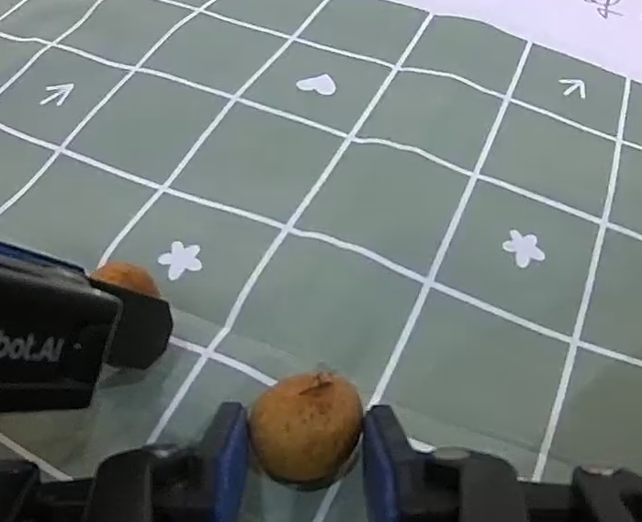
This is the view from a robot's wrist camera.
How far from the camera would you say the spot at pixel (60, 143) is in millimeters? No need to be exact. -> I'd estimate 242 mm.
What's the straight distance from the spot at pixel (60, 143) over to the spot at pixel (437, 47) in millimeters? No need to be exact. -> Approximately 160 mm.
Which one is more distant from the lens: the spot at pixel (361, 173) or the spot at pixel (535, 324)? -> That's the spot at pixel (361, 173).
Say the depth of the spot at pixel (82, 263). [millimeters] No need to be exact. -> Approximately 208 mm.
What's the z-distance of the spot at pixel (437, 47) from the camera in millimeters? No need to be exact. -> It's roughly 283 mm from the lens.
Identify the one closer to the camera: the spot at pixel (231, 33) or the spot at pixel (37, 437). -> Closer: the spot at pixel (37, 437)
